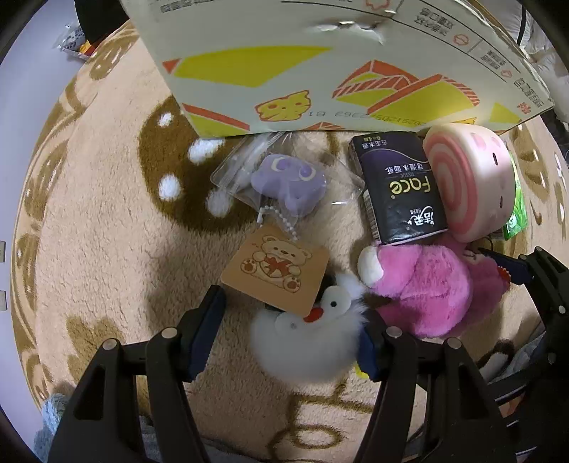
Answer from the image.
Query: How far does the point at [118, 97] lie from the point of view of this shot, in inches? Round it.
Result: 5 inches
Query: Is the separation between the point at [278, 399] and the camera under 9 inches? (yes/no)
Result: yes
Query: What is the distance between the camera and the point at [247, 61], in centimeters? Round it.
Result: 6 centimeters
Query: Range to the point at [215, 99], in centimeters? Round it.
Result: 8 centimeters
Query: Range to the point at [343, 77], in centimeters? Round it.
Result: 7 centimeters
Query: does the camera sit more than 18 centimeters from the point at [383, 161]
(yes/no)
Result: no
